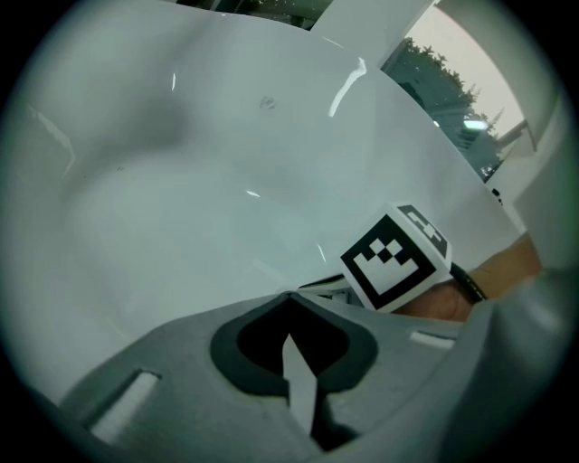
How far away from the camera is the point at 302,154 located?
11.28 inches

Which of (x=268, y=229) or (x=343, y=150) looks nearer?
(x=343, y=150)

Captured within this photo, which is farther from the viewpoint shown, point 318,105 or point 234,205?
point 234,205

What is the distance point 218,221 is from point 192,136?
0.951 ft

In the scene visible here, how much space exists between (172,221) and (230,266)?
0.20m

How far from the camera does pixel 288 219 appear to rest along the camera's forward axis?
1.101 feet

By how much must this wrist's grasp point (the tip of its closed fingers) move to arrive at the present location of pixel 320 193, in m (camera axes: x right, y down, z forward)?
(0.065, -0.138, 0.202)

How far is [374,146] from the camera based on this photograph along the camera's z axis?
230 millimetres

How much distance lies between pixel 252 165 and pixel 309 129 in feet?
0.53

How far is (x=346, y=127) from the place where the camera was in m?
0.23

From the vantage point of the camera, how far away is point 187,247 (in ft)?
0.99

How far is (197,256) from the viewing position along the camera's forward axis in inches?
11.94

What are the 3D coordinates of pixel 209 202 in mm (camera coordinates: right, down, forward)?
(-200, -69, 309)

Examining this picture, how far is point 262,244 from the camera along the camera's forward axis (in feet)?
1.06

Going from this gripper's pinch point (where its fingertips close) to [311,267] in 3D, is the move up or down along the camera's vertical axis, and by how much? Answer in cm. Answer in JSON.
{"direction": "down", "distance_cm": 3.8}

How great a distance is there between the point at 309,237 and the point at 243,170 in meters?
0.24

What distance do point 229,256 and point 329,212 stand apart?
0.860 ft

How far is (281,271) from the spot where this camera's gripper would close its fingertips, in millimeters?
217

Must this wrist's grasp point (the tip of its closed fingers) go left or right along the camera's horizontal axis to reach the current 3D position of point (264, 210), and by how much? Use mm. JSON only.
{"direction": "left", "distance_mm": 70}

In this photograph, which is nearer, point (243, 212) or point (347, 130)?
point (347, 130)

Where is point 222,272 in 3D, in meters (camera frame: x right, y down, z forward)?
(-0.167, 0.106, 0.310)

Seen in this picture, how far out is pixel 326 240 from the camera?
330 mm

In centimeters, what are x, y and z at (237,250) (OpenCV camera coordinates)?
(-12.4, 5.0, 31.2)

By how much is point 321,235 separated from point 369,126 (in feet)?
0.87

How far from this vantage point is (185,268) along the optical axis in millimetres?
305
